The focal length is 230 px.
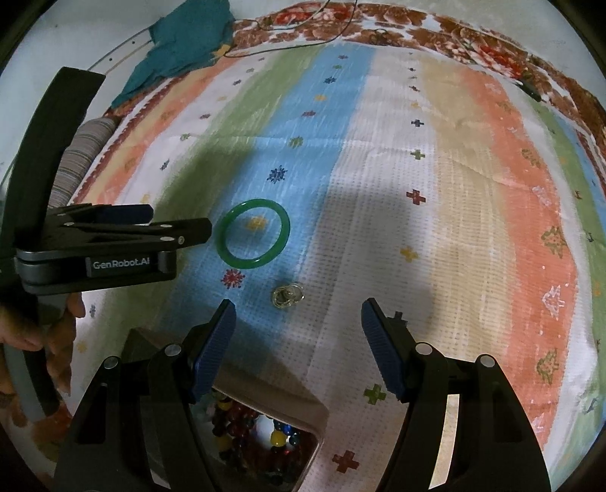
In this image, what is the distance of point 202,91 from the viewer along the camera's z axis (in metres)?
0.388

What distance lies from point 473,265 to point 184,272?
0.266 meters

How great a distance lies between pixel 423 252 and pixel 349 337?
0.091 meters

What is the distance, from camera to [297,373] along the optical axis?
157 millimetres

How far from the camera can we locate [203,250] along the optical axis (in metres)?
0.215

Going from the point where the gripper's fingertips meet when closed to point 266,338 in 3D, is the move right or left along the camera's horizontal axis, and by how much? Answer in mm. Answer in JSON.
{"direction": "left", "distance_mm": 29}

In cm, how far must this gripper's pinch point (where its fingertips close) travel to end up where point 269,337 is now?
6.1

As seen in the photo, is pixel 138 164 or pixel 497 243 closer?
pixel 497 243

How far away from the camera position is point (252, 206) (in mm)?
228

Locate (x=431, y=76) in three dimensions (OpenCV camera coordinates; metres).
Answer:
(0.242, -0.320, 0.295)

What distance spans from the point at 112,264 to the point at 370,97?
1.145ft

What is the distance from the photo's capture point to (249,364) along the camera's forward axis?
0.544 feet

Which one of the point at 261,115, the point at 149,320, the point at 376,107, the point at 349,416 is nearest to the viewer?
the point at 349,416

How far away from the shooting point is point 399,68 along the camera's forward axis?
314mm

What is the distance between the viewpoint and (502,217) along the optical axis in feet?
0.555

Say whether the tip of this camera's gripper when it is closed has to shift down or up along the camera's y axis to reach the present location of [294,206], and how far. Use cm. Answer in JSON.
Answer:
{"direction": "up", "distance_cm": 7.5}

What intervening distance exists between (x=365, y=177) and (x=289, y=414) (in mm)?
205

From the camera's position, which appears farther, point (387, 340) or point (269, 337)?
point (269, 337)

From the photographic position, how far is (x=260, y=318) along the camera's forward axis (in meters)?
0.181

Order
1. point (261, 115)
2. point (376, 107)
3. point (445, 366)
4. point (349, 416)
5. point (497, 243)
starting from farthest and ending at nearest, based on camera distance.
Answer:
point (261, 115), point (376, 107), point (497, 243), point (349, 416), point (445, 366)

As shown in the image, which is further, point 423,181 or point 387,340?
point 423,181

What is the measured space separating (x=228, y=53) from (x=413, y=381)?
32.13 inches

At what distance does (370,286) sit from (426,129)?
0.209 metres

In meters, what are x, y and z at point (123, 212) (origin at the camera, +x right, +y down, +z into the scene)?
(-0.155, -0.030, 0.157)

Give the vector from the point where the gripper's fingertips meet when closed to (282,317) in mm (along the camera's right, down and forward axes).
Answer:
(-17, 19, 49)

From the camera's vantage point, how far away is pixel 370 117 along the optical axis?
0.253m

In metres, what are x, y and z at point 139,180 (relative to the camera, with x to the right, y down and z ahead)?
(-0.254, -0.105, 0.289)
